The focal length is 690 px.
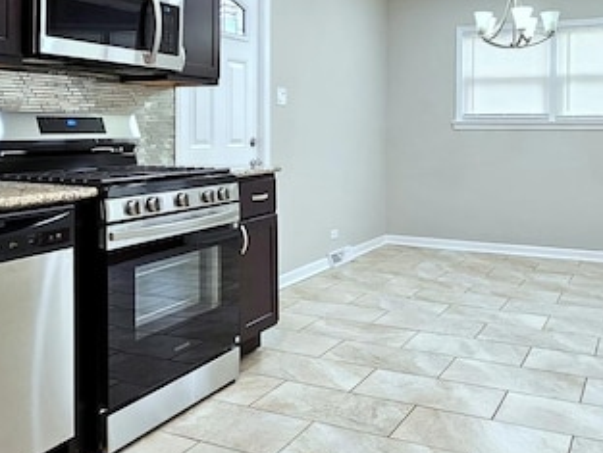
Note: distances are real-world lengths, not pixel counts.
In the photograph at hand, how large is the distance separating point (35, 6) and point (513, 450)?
96.4 inches

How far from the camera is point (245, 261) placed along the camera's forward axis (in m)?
3.54

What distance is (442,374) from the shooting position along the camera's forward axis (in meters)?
3.35

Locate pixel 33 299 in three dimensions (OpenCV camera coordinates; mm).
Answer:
(-863, 227, 2355)

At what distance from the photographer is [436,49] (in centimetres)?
648

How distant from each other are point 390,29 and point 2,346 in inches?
209

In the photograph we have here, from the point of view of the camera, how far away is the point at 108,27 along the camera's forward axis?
295 centimetres

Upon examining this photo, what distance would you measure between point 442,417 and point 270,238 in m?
1.35

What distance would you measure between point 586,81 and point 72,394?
16.6ft

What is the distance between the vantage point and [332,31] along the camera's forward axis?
558 centimetres

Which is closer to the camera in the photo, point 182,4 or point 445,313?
point 182,4

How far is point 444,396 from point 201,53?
6.79ft

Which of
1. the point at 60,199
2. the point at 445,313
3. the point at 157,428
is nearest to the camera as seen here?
the point at 60,199

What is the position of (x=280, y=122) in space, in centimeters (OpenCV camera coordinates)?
(-15, -76, 493)

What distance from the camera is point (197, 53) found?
3.54 metres

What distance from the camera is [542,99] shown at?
20.0ft

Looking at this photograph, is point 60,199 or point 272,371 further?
point 272,371

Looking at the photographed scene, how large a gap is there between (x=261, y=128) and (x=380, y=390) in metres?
2.17

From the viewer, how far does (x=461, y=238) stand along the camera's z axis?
661 centimetres

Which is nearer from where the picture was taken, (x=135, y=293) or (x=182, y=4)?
(x=135, y=293)

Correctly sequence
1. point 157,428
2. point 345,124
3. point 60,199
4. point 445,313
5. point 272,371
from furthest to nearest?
1. point 345,124
2. point 445,313
3. point 272,371
4. point 157,428
5. point 60,199

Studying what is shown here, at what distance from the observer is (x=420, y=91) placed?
6.61m

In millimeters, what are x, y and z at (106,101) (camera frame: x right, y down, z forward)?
(-985, -644, 3524)
